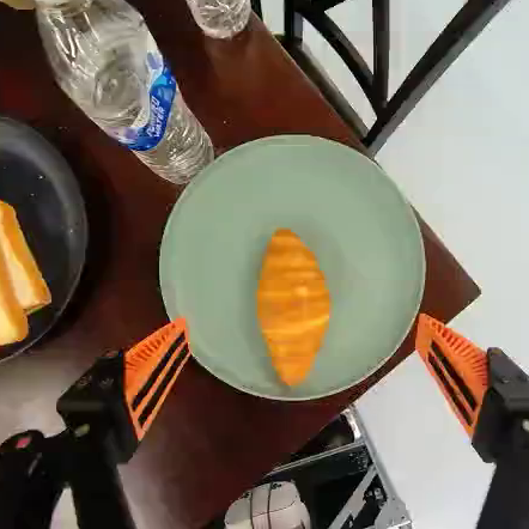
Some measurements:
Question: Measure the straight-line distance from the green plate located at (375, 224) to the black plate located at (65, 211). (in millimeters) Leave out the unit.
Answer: 315

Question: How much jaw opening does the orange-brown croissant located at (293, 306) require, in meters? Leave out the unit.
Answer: 0.064

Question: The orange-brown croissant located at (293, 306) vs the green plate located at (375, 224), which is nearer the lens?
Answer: orange-brown croissant

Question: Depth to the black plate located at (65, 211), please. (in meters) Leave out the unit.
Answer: 0.286

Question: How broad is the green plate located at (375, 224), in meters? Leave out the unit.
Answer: 0.256

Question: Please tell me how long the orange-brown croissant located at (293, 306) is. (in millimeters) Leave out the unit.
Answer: 138

